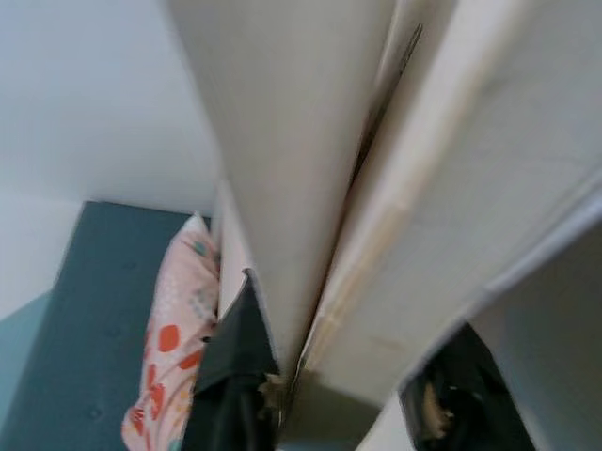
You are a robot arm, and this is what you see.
[INFO] point (361,369) camera depth (meters): 0.06
[INFO] point (441,82) distance from lens (meters): 0.06
[INFO] point (441,82) to point (270,202) straight line (meters): 0.03
